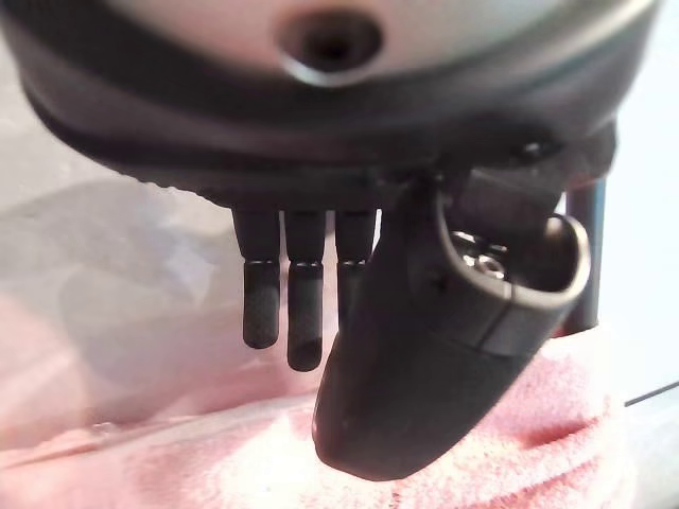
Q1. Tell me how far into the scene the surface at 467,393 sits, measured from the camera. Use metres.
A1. I'd say 0.063 m.

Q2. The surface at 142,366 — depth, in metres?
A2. It's 0.175 m away.

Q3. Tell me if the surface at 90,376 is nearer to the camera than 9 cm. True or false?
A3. False.

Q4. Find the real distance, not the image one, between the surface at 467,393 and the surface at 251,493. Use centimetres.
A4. It comes to 13.3 cm.

